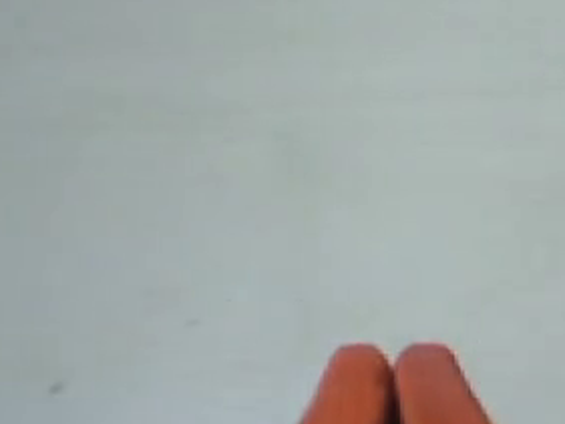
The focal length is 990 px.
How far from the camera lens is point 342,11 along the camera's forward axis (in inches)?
12.27

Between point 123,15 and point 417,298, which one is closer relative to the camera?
point 417,298

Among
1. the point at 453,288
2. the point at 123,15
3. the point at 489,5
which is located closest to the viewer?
the point at 453,288

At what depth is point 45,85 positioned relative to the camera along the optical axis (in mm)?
334

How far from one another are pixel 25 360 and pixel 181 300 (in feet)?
0.154

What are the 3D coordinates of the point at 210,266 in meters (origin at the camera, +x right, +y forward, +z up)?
(-0.020, 0.284, -0.015)

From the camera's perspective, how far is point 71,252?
30.1 centimetres

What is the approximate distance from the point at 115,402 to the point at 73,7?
145 mm

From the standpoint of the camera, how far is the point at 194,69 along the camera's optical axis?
31.9 centimetres

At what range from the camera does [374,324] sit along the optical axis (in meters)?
0.261

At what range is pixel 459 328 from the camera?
253mm

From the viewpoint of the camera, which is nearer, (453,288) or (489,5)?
(453,288)

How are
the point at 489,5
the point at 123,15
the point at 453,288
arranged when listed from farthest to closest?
the point at 123,15
the point at 489,5
the point at 453,288

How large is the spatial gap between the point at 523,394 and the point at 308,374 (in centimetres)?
5.6

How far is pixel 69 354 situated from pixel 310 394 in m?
0.072

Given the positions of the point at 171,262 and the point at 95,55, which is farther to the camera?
the point at 95,55

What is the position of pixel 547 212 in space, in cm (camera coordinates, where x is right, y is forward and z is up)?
(7.1, 25.9, 0.0)

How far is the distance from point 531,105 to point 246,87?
8.9 cm

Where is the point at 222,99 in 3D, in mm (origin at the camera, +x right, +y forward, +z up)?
(-19, 310, 35)

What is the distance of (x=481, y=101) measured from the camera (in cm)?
28.1

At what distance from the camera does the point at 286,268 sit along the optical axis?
0.906ft

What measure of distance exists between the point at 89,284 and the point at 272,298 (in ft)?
0.184

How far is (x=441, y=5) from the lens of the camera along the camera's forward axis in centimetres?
30.1
